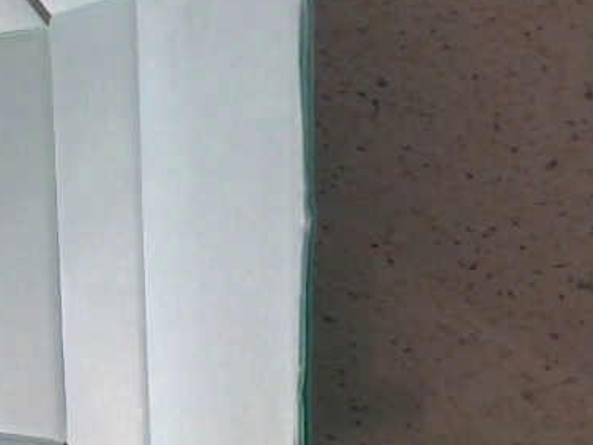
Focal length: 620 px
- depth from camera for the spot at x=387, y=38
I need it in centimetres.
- 25.5 cm
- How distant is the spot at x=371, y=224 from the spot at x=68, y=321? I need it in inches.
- 4.4 in
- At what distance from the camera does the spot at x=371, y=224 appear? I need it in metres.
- 0.233 m
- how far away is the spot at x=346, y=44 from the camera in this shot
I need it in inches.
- 10.1 in
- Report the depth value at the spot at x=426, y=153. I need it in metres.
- 0.238 m
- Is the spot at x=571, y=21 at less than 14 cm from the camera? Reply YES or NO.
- NO
